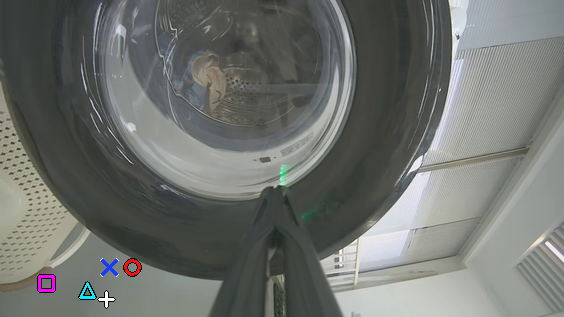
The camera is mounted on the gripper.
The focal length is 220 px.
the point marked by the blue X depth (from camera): 53.0 cm
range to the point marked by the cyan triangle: 46.0 cm
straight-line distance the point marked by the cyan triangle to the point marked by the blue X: 7.3 cm
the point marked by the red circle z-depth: 60.0 cm
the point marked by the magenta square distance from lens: 38.5 cm
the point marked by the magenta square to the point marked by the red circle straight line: 22.8 cm
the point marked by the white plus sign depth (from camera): 50.1 cm
